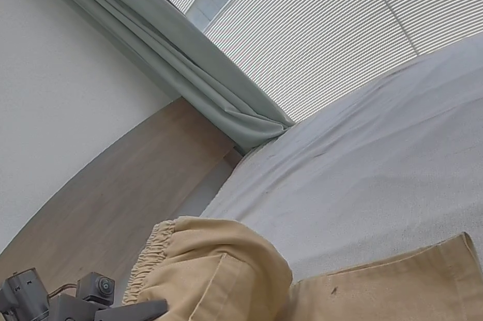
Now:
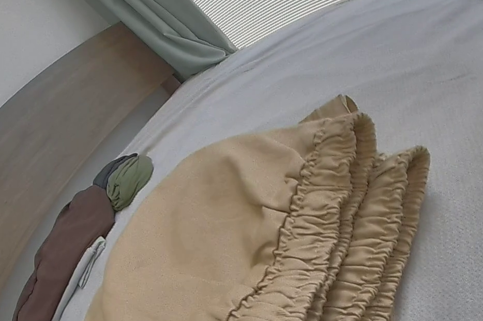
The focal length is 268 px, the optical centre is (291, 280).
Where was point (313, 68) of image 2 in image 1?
[401, 170]
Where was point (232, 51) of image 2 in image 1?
[290, 125]
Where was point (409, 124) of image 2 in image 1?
out of view
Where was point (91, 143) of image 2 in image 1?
[162, 214]
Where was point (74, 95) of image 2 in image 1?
[144, 169]
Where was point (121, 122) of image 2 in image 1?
[189, 194]
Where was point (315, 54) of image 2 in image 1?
[396, 150]
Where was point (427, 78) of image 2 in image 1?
out of view
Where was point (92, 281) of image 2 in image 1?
out of view
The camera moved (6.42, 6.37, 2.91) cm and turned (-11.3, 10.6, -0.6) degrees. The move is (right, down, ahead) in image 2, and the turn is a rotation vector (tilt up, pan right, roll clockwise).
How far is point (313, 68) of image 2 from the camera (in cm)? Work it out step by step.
Match in image 1: (401, 170)
Lens distortion: too large to triangulate
Estimated depth ≈ 29.9 cm
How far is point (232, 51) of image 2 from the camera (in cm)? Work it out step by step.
Match in image 1: (290, 125)
Lens distortion: too large to triangulate
Estimated depth ≈ 96.3 cm
